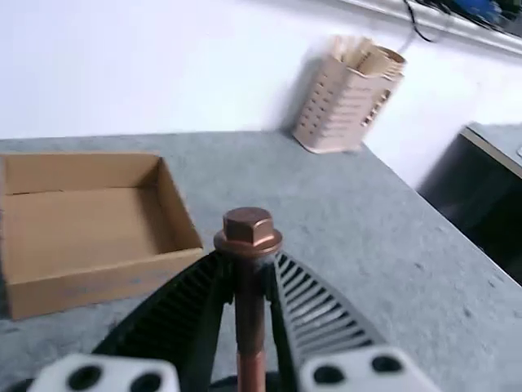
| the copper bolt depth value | 11.7 centimeters |
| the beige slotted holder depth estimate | 64.1 centimeters |
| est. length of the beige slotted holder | 21.8 centimeters |
